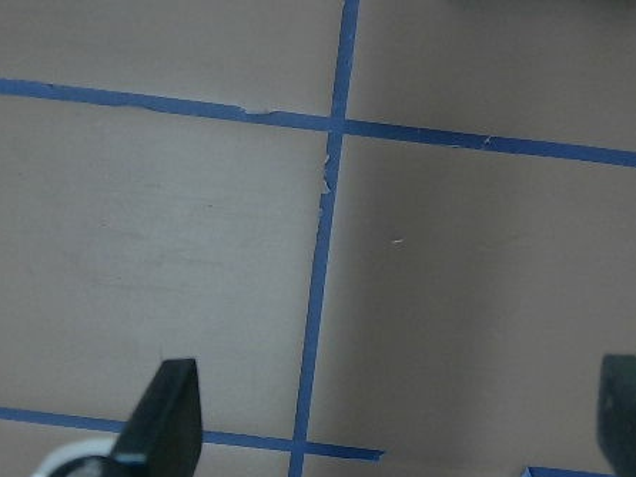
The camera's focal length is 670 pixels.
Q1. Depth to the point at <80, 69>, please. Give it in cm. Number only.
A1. 43.7

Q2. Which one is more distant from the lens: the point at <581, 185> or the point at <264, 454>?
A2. point at <264, 454>

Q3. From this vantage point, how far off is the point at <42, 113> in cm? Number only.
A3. 44.5

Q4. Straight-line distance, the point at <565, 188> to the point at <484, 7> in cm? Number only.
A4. 13.0

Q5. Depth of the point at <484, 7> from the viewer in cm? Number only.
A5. 41.1

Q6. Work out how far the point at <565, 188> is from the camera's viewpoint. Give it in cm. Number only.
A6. 43.6

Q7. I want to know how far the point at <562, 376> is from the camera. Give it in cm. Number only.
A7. 47.1

